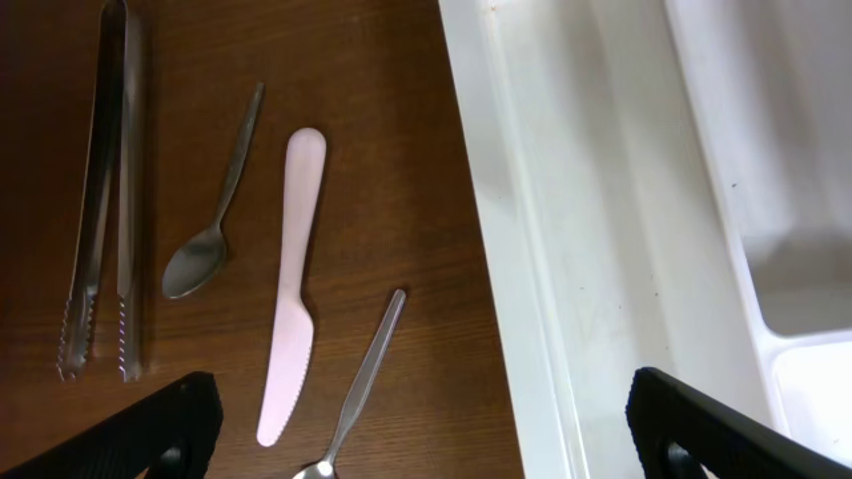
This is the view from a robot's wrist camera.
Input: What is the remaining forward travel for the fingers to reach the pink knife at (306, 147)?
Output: 17.3 cm.
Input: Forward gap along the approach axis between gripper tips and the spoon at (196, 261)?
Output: 15.1 cm.
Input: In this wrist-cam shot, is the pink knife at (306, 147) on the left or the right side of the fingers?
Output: Left.
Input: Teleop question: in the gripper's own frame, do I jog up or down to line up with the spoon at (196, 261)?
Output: Down.
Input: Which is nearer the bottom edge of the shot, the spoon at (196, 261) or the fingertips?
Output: The fingertips.
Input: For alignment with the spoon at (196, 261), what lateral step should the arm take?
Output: Left: 13.6 cm.
